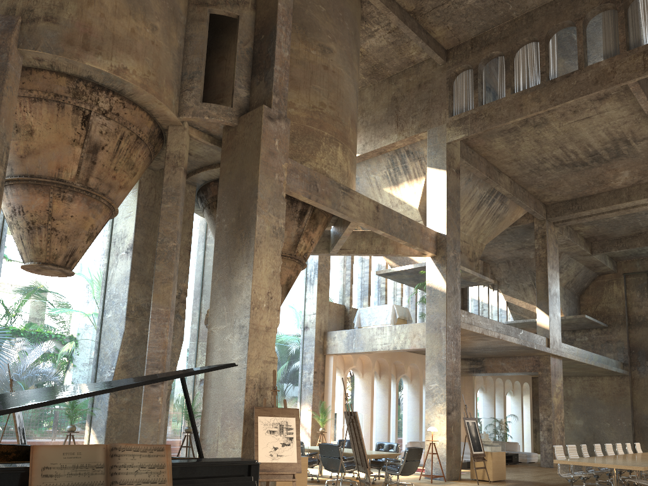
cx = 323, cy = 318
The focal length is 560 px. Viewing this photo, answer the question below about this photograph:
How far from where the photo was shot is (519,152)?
16.5 meters

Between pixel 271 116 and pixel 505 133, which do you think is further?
pixel 505 133

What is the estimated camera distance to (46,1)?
314 inches

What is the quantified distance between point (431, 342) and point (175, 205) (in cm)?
760

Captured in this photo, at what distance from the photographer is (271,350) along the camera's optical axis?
8.85 metres

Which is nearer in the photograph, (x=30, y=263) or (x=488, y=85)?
(x=30, y=263)

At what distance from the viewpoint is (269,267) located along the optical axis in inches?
354

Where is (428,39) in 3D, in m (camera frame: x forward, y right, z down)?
(14.72, 2.75, -7.37)

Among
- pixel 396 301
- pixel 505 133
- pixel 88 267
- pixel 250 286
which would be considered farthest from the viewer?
pixel 88 267

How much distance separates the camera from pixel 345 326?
60.2 ft

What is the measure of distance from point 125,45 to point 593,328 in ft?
83.0

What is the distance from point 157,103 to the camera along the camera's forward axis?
9.04 m

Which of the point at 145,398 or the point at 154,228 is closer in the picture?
the point at 145,398

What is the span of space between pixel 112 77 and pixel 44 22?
109cm

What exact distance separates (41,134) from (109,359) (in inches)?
174

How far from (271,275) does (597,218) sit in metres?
15.6

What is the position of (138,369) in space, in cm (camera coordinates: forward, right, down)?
(1115, -373, 102)

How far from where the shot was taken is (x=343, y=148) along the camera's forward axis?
12269 mm

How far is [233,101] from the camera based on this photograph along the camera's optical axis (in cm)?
964

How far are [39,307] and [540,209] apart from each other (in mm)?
41742

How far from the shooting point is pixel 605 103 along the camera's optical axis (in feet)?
45.4

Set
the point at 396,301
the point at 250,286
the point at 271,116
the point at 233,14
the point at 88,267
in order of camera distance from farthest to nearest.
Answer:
1. the point at 88,267
2. the point at 396,301
3. the point at 233,14
4. the point at 271,116
5. the point at 250,286

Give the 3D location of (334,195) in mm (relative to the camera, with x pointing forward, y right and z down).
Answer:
(11707, 220, -2589)
